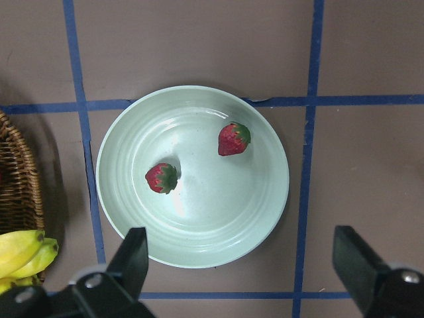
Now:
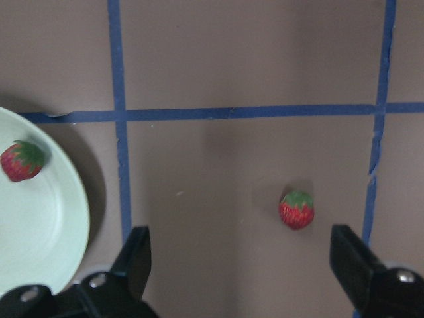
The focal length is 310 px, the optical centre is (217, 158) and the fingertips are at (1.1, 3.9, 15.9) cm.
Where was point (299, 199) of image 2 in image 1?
out of view
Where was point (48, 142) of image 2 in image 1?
[264, 123]
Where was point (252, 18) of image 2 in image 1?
out of view
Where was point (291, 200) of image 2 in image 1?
out of view
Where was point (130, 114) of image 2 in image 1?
[320, 100]
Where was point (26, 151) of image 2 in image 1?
[244, 130]
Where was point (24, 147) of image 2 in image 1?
[241, 127]
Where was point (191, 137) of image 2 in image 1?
[370, 120]
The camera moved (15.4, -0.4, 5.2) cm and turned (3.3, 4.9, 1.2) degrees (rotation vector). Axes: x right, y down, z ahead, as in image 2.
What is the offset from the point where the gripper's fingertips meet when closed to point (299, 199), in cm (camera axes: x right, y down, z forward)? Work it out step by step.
Same point in image 1: out of view, so can't triangulate
Estimated depth: about 28.0 cm
Right of the camera = (x - centre x) * depth / focal length = (299 - 217) * 28.0 / 310 = 7.4 cm
Down from the camera = (y - centre y) * depth / focal length = (199 - 158) * 28.0 / 310 = 3.7 cm
From the fingertips = (right, down, depth) - fingertips = (7.4, 3.7, 28.0) - (1.1, 3.9, 15.9) = (6.3, -0.2, 12.1) cm
Would the fingertips close on that exact spot? no
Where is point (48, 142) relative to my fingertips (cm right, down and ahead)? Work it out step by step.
Same point in image 1: (264, 123)
Lens distortion: small
Without the rotation = (264, 123) rotated by (-3.3, -4.9, -1.2) degrees = (236, 141)
Shift in x = 236 - 48 = 188 px
Pixels from centre = 236 - 217 = 19 px
Depth = (focal length * move right - pixels from centre * move ahead) / shift = (310 * 15.4 - 19 * 5.2) / 188 = (4774 - 98.8) / 188 = 4675.2 / 188 = 24.9 cm
Right of the camera = (x - centre x) * depth / focal length = (48 - 217) * 24.9 / 310 = -13.6 cm
Down from the camera = (y - centre y) * depth / focal length = (142 - 158) * 24.9 / 310 = -1.3 cm
From the fingertips = (right, down, depth) - fingertips = (-13.6, -1.3, 24.9) - (1.1, 3.9, 15.9) = (-14.7, -5.2, 9.0) cm
Would the fingertips close on that exact spot? no
